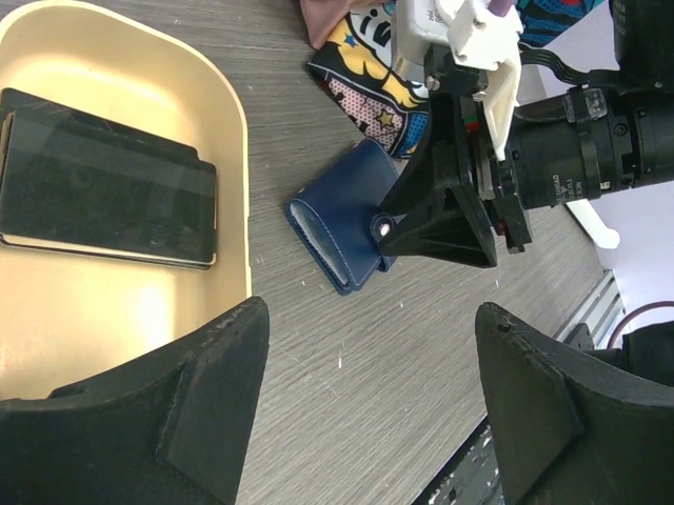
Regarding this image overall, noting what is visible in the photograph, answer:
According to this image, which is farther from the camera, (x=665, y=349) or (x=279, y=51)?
(x=665, y=349)

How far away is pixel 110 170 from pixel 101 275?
0.153ft

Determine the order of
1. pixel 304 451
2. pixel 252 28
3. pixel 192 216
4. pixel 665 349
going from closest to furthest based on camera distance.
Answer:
pixel 192 216
pixel 304 451
pixel 252 28
pixel 665 349

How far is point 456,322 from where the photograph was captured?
0.396 metres

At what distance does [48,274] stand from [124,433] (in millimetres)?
161

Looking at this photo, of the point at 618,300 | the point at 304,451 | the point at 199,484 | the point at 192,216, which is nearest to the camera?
the point at 199,484

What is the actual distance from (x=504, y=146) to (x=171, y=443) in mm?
184

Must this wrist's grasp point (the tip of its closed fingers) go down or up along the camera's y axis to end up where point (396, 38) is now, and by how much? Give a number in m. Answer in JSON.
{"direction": "up", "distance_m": 0.101}

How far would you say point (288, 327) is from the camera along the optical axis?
0.278 meters

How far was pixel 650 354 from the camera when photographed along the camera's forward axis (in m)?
0.427

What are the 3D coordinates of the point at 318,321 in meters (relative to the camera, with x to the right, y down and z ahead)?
(-0.011, 0.044, 0.295)

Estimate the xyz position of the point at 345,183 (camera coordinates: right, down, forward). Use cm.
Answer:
(0.7, -4.8, 31.7)

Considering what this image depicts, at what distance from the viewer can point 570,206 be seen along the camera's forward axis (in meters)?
0.645

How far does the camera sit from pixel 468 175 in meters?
0.205

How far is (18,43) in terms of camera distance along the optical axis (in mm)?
190

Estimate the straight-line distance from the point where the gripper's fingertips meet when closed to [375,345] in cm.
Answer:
18.2

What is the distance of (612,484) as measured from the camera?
0.198 ft

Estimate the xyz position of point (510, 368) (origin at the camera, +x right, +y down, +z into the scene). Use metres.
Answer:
(0.041, 0.028, 0.105)

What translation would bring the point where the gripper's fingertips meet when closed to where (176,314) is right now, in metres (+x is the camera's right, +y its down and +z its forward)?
(-0.090, 0.012, 0.083)

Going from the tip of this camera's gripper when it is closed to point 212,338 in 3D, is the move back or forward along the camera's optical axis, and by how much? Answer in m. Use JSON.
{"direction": "back", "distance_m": 0.040}

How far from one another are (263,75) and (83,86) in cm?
11.8

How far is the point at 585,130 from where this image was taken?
20.7cm

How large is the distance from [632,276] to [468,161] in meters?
0.667

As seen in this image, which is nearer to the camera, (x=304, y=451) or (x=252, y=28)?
(x=304, y=451)

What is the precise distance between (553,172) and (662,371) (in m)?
0.324

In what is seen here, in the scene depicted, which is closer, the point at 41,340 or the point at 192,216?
the point at 41,340

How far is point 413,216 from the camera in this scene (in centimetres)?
27.0
